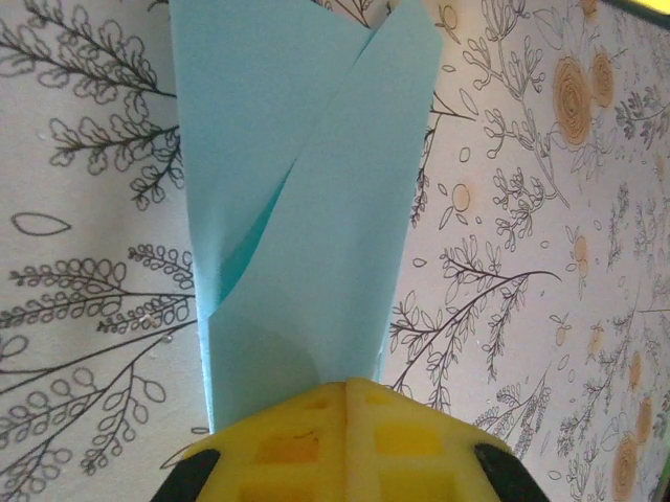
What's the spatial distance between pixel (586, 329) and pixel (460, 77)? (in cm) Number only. 13.8
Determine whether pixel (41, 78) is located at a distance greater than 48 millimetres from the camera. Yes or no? Yes
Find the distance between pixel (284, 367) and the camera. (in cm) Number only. 8.4
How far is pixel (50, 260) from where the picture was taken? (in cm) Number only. 6.2
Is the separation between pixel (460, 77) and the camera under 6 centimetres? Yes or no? No
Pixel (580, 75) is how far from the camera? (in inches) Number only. 7.3
